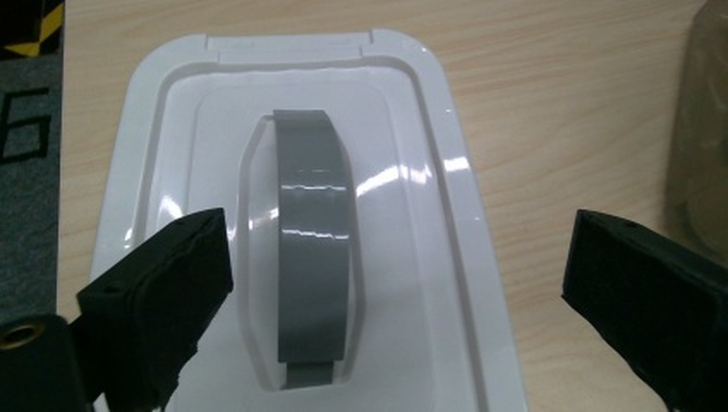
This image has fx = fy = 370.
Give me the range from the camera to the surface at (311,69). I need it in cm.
20.7 centimeters.
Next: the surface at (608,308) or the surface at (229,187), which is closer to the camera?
The surface at (608,308).
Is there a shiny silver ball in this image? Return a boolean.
False
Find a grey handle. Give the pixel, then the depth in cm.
(313,249), 12.7 centimeters
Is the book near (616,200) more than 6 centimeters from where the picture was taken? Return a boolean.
No book in view.
